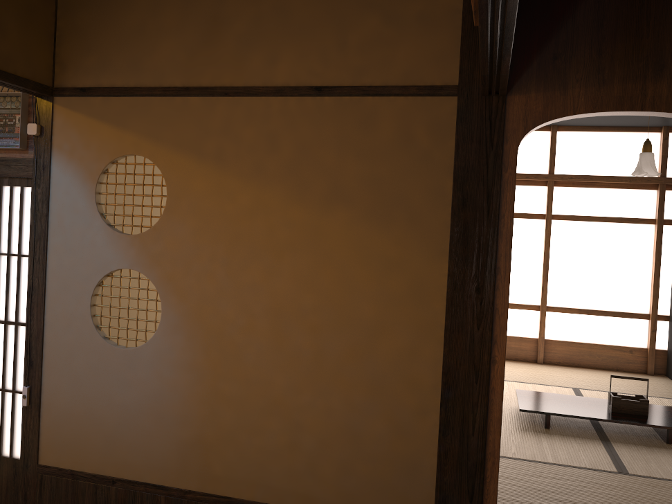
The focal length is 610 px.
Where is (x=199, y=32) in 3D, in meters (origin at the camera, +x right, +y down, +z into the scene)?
(-0.69, -1.11, 3.07)

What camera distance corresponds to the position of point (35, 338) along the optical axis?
11.0 ft

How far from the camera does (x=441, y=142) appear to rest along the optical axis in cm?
280

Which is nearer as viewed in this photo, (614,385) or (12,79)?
(12,79)

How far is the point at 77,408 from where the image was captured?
130 inches

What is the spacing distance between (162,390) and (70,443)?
2.09 feet

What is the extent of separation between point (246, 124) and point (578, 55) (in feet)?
5.10

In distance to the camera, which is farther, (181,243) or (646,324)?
(646,324)

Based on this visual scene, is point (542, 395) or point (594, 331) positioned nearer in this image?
point (542, 395)

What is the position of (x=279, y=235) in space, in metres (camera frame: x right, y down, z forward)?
(-0.28, -0.08, 3.00)

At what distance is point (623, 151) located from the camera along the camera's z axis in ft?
34.6

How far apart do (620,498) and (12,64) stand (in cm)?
387

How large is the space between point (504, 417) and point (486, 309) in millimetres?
2262

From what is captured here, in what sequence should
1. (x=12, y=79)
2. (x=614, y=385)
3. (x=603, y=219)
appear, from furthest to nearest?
1. (x=603, y=219)
2. (x=614, y=385)
3. (x=12, y=79)

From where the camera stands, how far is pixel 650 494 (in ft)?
11.2

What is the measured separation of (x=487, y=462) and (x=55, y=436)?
2275 millimetres

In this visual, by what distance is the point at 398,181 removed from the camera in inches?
112

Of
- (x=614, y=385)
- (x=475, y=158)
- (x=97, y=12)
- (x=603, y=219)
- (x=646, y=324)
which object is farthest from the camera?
(x=646, y=324)

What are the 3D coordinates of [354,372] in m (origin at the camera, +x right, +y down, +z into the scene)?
(0.09, 0.57, 2.93)

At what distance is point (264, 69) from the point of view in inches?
118

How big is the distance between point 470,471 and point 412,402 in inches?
15.6

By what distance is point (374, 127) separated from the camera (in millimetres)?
2871

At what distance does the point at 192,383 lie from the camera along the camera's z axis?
3.13 metres
